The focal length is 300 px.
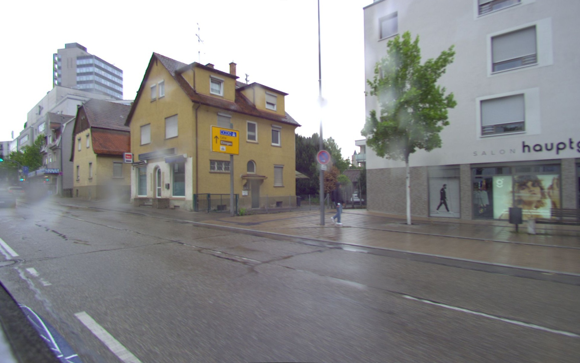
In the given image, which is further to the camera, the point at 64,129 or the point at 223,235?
the point at 64,129

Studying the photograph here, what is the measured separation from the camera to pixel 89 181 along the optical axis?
31.3m

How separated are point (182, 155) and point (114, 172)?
1648 centimetres

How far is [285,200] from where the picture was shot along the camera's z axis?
2491 centimetres

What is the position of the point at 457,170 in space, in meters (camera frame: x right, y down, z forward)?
(9.10, -0.54, 15.98)

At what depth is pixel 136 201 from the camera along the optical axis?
21.7m

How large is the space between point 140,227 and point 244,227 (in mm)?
4187

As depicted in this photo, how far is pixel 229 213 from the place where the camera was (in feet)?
65.1

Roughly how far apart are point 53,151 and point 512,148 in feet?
175

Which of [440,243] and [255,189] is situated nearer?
[440,243]

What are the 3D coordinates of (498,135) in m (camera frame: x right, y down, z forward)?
(10.36, -2.15, 14.69)

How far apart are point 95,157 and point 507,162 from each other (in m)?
33.5

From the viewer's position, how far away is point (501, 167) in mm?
14762

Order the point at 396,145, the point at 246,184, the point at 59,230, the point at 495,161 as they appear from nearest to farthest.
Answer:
the point at 59,230
the point at 396,145
the point at 495,161
the point at 246,184

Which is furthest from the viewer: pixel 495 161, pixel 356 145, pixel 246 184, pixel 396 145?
pixel 356 145

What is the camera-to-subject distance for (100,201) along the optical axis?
30.1 metres

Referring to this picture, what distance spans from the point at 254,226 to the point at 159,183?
12810 mm

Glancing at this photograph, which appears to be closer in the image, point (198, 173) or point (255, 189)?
point (198, 173)

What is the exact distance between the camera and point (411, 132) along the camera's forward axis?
43.4 ft

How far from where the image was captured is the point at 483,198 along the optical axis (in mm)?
15427

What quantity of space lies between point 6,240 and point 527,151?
20365 mm

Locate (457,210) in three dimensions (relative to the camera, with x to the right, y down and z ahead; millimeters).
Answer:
(9154, 1528, 16009)

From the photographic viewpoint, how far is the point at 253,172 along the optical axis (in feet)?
77.0
